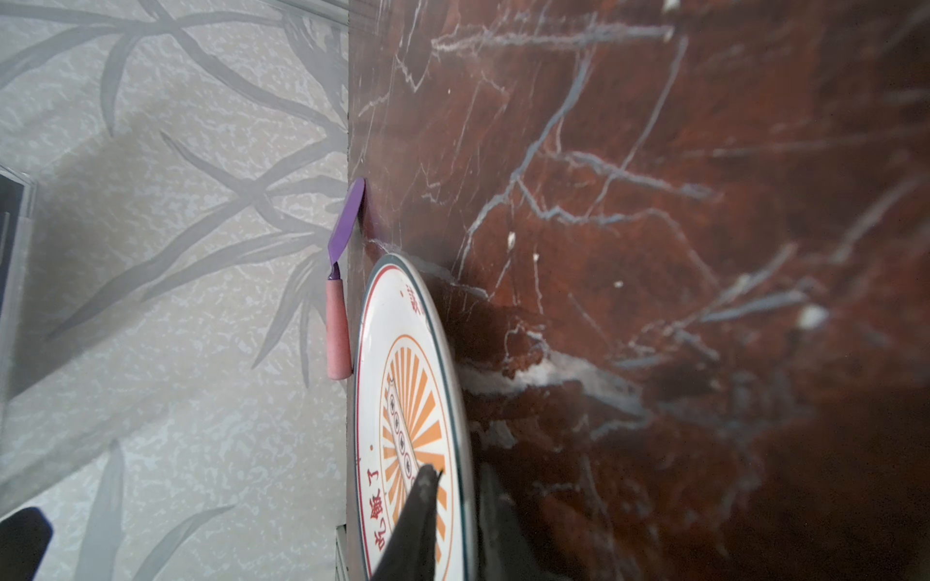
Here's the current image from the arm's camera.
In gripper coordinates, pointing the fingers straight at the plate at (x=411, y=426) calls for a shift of 1.8 centimeters to the left and 4.0 centimeters down.
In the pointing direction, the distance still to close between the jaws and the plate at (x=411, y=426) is 5.5 centimeters.
